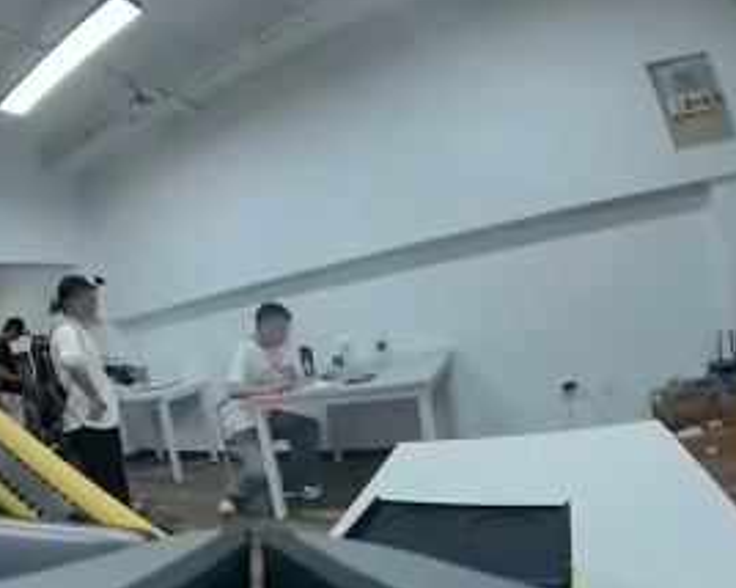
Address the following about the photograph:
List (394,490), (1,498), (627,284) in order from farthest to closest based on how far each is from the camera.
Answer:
(627,284) → (394,490) → (1,498)

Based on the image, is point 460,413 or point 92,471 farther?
point 460,413

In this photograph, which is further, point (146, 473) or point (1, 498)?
point (146, 473)

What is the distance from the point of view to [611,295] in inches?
98.40

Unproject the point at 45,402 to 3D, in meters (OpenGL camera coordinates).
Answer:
(-1.701, -0.579, -1.743)

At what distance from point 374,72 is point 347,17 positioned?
0.43 m

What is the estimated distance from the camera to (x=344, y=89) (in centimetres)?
279.8

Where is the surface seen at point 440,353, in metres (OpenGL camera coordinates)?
(0.451, -0.357, -2.610)

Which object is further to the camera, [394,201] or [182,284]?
[182,284]

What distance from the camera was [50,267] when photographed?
10.507ft

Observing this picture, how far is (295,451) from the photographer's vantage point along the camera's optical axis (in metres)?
2.35

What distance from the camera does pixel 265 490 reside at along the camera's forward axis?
225.2 cm

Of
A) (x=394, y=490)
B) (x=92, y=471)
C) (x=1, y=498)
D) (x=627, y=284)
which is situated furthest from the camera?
(x=627, y=284)

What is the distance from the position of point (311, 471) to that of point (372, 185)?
1.88 meters

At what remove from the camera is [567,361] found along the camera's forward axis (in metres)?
2.58

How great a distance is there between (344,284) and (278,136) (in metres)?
1.20

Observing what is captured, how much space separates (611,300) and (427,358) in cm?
117.5

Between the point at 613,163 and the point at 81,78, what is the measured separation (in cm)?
365.3

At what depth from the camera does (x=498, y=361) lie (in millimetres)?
2686

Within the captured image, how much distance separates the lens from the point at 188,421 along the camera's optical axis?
334.5 cm

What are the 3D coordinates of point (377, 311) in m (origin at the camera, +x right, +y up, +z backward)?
(0.068, -0.120, -2.877)

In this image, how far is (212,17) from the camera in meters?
2.40

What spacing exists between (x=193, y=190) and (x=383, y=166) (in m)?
1.56
